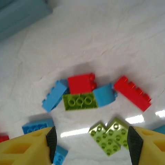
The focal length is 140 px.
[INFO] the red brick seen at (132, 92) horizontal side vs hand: Right.
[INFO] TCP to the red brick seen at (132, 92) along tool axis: 4.5 in.
